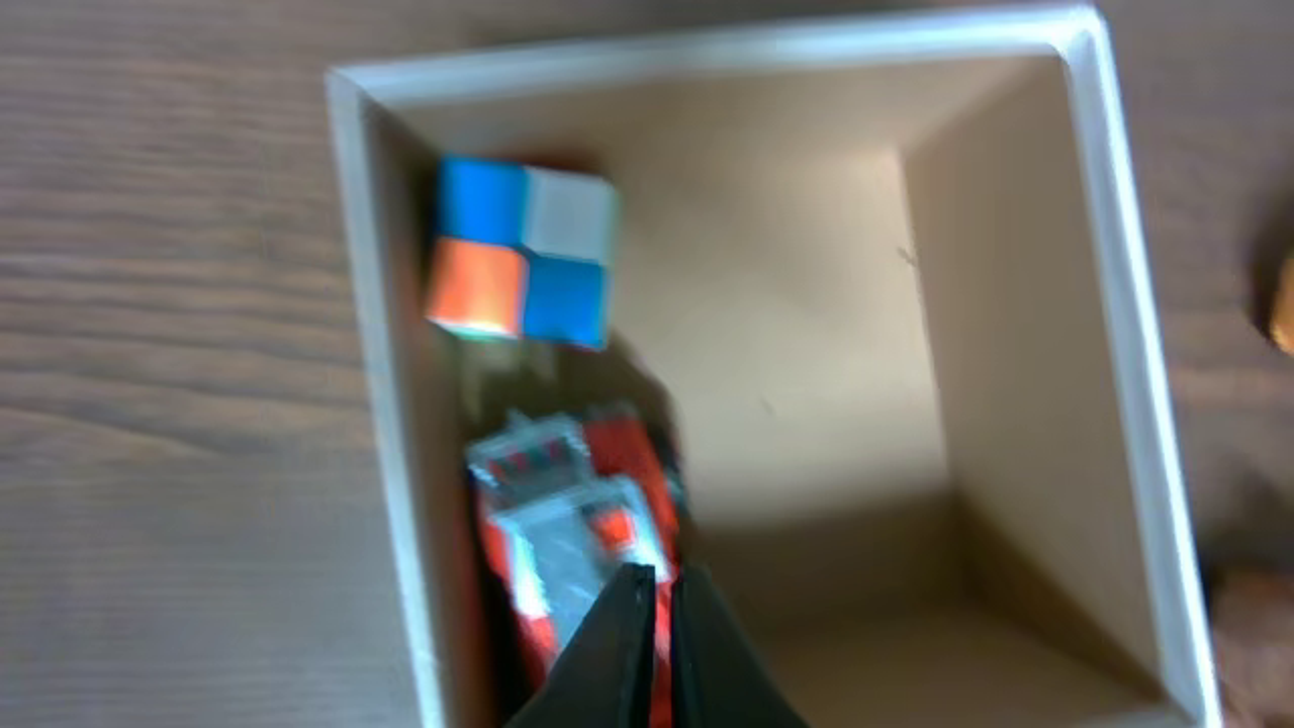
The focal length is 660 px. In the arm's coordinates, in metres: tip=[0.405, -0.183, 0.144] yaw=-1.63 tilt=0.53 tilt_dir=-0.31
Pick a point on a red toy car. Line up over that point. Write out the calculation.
Red toy car: at (573, 530)
Going straight down, the gripper lands at: (605, 512)
Gap right in the image ≈ -0.008 m
Gap up in the image ≈ -0.003 m
Image right, in the arm's axes = (cos(yaw), sin(yaw)) = (cos(-1.63), sin(-1.63)) = (-0.059, -0.998)
Image up, in the arm's axes = (-sin(yaw), cos(yaw)) = (0.998, -0.059)
Move = gap right × image right + gap up × image up = -0.008 × (-0.059, -0.998) + (-0.003) × (0.998, -0.059) = (-0.003, 0.008) m
Goal = tip + move = (0.405, -0.183) + (-0.003, 0.008) = (0.402, -0.175) m
Distance to move = √((-0.003)² + 0.008²) = 0.009 m
Already lined up (within 0.02 m)? 0.009 < 0.02, so yes
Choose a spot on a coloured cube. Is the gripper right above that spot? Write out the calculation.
Coloured cube: at (522, 251)
Going straight down, the gripper lands at: (605, 512)
Gap right in the image ≈ -0.023 m
Gap up in the image ≈ 0.072 m
Image right, in the arm's axes = (cos(yaw), sin(yaw)) = (cos(-1.63), sin(-1.63)) = (-0.059, -0.998)
Image up, in the arm's axes = (-sin(yaw), cos(yaw)) = (0.998, -0.059)
Move = gap right × image right + gap up × image up = -0.023 × (-0.059, -0.998) + 0.072 × (0.998, -0.059) = (0.073, 0.019) m
Goal = tip + move = (0.405, -0.183) + (0.073, 0.019) = (0.478, -0.164) m
Distance to move = √(0.073² + 0.019²) = 0.075 m
Lined up (within 0.02 m)? 0.075 ≥ 0.02, so no
